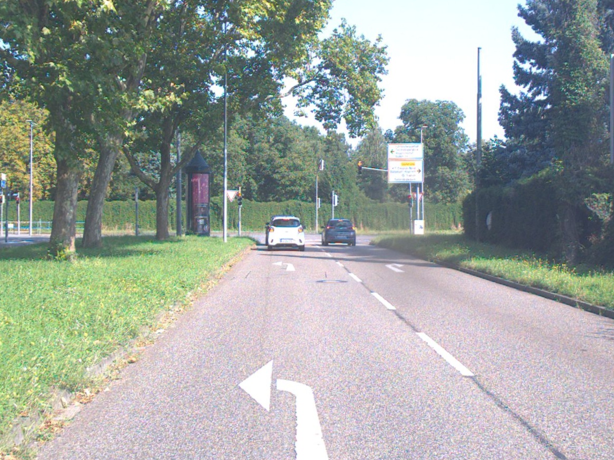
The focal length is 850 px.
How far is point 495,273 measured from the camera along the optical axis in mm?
21841

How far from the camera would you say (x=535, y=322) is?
12.5m

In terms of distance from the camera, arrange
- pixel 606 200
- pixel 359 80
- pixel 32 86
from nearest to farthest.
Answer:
pixel 32 86
pixel 606 200
pixel 359 80

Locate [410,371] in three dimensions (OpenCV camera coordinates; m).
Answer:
(1.00, 1.32, 8.28)

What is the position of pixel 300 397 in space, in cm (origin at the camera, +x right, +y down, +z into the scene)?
(-5, 131, 702)

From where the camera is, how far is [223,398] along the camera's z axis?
22.8 feet

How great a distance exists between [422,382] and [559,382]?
1336 millimetres

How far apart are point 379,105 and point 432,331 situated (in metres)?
34.0

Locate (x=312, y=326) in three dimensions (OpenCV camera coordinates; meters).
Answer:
(0.07, 1.26, 11.65)

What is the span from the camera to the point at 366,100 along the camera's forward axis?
43943mm

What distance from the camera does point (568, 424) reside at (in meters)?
6.23

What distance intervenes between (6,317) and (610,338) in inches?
284

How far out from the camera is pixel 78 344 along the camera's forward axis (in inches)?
316

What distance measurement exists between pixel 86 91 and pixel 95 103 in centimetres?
231

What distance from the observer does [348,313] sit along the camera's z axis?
43.7 feet

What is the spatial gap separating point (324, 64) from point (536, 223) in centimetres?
1830

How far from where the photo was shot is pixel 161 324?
11.1 meters

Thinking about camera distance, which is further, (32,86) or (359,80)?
(359,80)

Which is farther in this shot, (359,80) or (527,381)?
(359,80)

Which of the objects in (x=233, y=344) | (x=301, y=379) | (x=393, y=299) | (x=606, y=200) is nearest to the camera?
(x=301, y=379)

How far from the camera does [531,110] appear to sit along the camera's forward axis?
3754 centimetres

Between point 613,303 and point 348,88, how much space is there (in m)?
31.5

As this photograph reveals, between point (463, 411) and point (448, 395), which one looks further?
point (448, 395)
